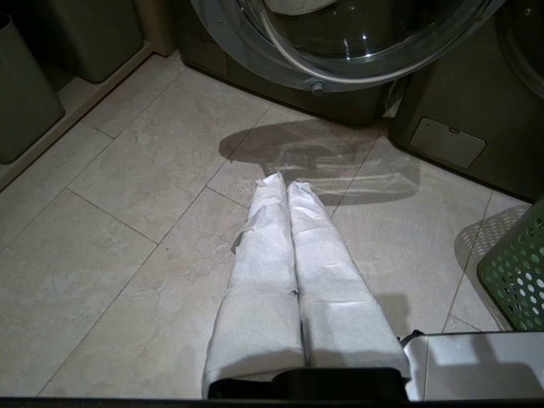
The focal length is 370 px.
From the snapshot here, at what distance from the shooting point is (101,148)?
3.524ft

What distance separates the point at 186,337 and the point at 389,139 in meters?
0.791

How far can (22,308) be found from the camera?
835mm

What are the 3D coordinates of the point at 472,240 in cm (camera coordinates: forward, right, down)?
(95.2, 50.5, 9.3)

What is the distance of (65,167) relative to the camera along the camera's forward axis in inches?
40.83

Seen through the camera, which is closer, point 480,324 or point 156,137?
point 480,324

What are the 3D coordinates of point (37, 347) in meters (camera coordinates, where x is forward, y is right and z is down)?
(0.794, -0.535, 0.325)

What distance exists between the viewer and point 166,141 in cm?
108.9

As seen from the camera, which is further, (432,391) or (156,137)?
(156,137)

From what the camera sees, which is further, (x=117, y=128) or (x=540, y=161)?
(x=117, y=128)

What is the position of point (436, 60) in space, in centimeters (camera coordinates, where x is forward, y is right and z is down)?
(82.6, 35.9, -31.4)

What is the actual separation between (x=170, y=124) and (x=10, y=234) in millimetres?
538

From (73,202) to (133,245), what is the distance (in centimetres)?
23.0

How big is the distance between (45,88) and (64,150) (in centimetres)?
18.1

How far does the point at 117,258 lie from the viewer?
902 millimetres

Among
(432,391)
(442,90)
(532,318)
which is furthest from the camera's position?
(442,90)

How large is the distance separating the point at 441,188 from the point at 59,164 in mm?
1091

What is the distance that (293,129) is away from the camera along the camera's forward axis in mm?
1128

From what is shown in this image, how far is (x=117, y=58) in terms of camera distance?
45.26 inches

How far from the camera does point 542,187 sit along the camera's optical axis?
0.946 m

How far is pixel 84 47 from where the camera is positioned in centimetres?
101.8

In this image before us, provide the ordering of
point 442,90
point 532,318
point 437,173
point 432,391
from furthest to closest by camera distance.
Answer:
point 437,173 > point 442,90 > point 532,318 > point 432,391

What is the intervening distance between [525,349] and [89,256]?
917 millimetres
